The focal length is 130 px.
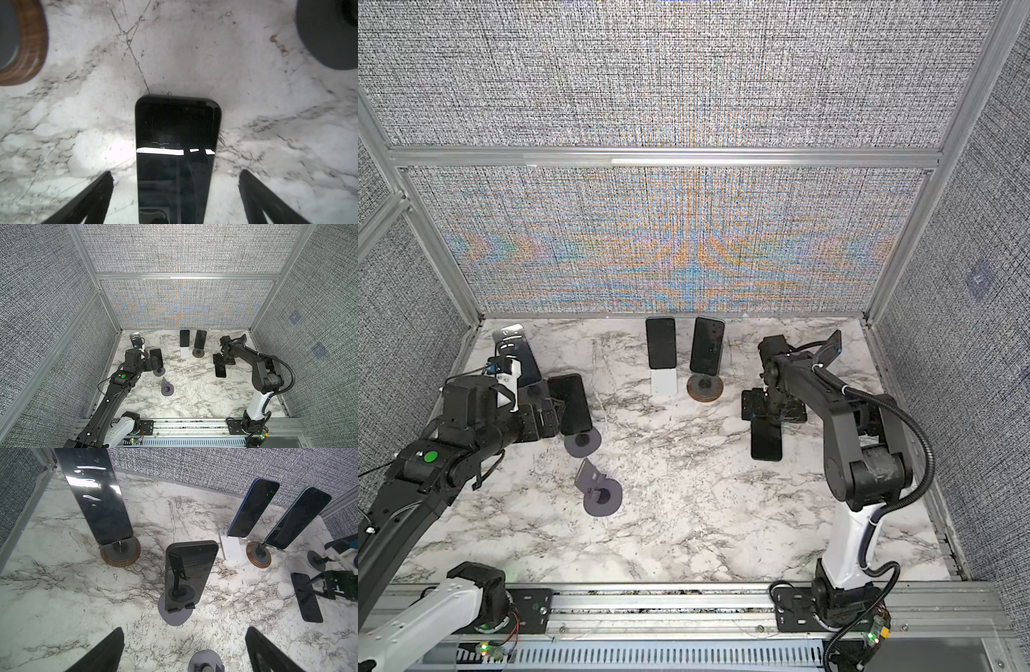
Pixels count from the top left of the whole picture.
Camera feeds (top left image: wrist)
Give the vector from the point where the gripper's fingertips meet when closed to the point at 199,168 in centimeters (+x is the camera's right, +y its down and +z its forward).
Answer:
(2.5, 0.3, 2.1)

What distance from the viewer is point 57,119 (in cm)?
11.8

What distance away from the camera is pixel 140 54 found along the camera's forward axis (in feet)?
0.33

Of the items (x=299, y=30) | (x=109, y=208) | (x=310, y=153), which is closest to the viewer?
(x=299, y=30)

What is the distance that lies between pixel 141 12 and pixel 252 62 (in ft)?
0.30

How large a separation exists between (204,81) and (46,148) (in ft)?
0.55

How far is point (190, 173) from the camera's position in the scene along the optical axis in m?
0.12

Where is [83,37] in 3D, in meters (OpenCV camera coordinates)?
(-0.071, -0.052, 0.099)

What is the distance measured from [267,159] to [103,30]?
0.18 m

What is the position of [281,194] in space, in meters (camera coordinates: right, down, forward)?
(0.111, 0.084, 0.130)

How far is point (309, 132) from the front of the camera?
4.37 inches

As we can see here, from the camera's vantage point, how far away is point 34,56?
98 mm

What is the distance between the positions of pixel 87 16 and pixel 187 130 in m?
0.11

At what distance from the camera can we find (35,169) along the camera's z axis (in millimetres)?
135

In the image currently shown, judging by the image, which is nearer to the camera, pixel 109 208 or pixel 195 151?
pixel 195 151

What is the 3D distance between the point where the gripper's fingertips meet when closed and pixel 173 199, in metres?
0.05

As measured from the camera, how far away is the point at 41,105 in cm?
11.5

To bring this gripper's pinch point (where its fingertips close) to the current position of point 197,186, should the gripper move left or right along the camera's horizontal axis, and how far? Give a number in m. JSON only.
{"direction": "right", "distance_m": 0.025}

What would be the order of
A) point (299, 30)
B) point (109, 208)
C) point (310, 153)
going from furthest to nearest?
1. point (109, 208)
2. point (310, 153)
3. point (299, 30)

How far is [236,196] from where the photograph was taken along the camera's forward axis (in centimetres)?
13.3

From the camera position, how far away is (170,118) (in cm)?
10.4

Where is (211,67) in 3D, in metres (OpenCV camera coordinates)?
(0.030, -0.030, 0.101)

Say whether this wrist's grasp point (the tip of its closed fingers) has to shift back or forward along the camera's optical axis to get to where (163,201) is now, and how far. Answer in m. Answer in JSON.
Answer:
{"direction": "forward", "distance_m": 0.034}

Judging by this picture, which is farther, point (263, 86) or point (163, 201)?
point (163, 201)

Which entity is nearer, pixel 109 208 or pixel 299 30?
pixel 299 30

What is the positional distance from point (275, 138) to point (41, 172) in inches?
9.46

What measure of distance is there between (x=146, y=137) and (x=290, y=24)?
13.6 centimetres
